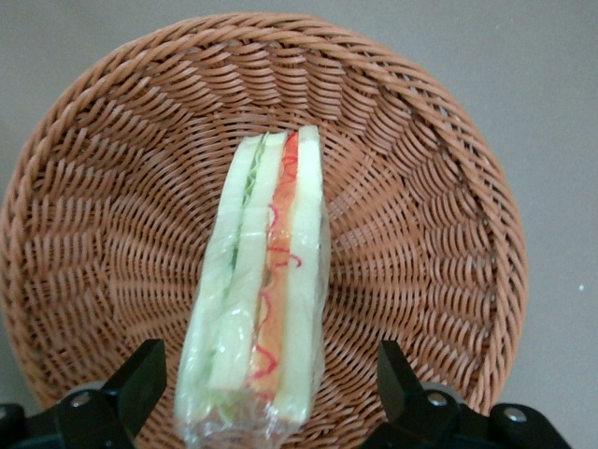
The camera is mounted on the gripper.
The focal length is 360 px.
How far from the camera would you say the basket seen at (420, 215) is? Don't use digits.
twenty-three centimetres
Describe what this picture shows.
A plastic-wrapped sandwich lies in a round brown wicker basket on a grey surface, with two black gripper fingers at the bottom edge.
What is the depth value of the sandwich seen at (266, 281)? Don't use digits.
fifteen centimetres
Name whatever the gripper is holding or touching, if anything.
Nothing, the gripper is open
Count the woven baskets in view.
One basket
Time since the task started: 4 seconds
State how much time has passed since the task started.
4 seconds have passed since the task started.
